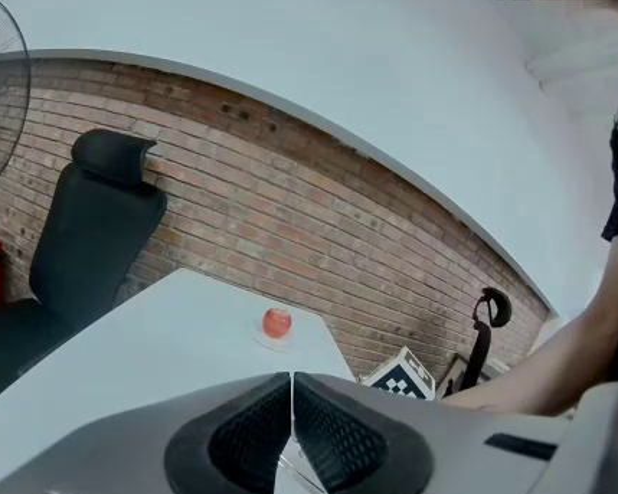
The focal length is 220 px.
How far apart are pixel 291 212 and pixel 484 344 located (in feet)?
3.535

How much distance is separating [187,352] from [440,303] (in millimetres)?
1232

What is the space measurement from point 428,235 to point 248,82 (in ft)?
3.287

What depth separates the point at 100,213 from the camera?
53.8 centimetres

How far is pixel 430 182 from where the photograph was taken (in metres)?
0.824

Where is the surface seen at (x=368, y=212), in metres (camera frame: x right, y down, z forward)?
(0.253, -0.149, 0.921)

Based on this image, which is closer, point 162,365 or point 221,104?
point 162,365

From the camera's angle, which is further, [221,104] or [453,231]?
[453,231]

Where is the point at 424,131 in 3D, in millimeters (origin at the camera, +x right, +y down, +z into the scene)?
(470, -470, 793)

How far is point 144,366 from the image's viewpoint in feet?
0.909

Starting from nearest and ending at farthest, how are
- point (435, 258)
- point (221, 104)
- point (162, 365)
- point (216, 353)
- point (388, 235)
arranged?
point (162, 365)
point (216, 353)
point (221, 104)
point (388, 235)
point (435, 258)

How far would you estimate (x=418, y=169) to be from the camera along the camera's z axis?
0.805 meters

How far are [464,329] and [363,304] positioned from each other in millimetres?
833

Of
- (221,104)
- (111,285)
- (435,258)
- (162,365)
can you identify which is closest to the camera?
(162,365)

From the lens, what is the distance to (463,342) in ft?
4.038

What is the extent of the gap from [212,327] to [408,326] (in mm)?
995

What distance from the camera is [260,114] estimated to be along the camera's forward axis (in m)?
0.762

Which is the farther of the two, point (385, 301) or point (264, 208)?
point (385, 301)

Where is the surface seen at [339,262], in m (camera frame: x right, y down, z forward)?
(0.129, 0.067, 0.922)

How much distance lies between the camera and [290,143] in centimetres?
80.5

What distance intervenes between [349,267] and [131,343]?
2.668ft

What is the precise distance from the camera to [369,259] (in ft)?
3.136

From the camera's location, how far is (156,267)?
739mm
